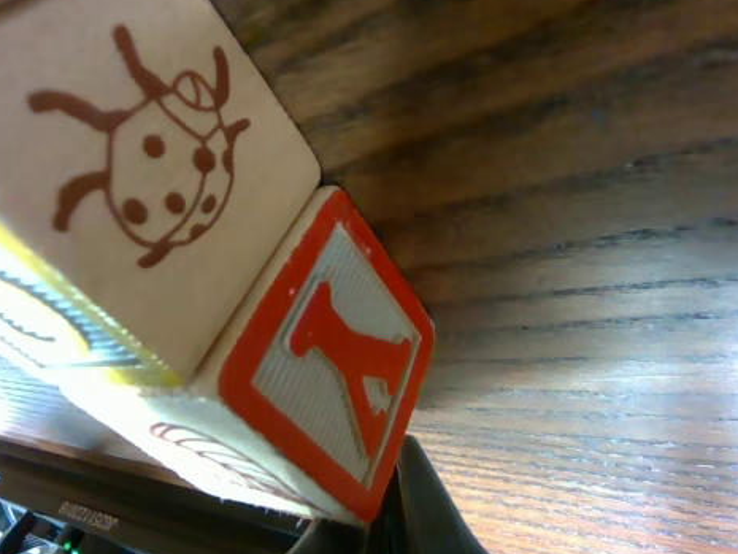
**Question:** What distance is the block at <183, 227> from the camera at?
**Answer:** 4.9 centimetres.

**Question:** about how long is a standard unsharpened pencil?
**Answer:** around 19 cm, or 7.5 inches

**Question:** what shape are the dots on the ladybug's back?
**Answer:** roughly round

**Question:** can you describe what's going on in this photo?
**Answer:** it's a close-up of toy blocks over a brown wood-grain surface, seen at a tilted angle. one block face has a ladybug drawing and another has a raised red letter in a red border. a dark edge with small lettering runs along the bottom left.

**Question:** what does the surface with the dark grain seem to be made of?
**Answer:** wood, or something wood-look

